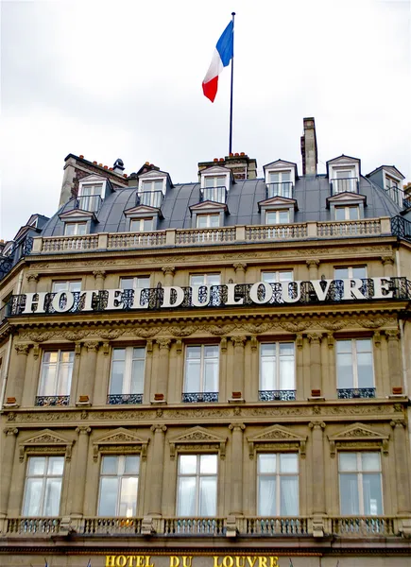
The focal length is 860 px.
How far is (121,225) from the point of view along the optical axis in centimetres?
3797

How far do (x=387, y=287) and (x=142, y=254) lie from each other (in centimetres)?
1000

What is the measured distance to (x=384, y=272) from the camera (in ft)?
110

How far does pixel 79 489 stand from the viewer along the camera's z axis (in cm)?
3105

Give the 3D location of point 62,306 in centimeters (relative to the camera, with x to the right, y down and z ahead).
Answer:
(-567, 92, 3434)

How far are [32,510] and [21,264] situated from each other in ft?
34.4

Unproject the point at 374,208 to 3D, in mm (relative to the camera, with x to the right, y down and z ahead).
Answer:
(7034, -3124, 35969)

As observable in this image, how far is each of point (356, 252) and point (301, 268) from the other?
88.0 inches

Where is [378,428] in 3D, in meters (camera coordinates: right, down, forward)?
(6.07, 5.09, 30.38)

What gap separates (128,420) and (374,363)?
30.5ft

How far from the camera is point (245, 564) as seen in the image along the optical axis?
28.7 m

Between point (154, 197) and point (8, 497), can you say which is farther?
point (154, 197)

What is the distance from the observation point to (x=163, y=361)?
32.9 metres

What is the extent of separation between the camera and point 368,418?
30.5 metres

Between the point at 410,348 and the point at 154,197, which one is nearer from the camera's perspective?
the point at 410,348

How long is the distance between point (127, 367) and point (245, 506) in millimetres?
7201

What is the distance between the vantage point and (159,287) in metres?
34.6

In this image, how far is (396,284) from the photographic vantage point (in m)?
32.8

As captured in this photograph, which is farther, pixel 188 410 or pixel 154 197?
pixel 154 197

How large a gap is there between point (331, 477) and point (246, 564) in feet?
13.7

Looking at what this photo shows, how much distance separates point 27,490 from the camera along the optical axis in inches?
1249
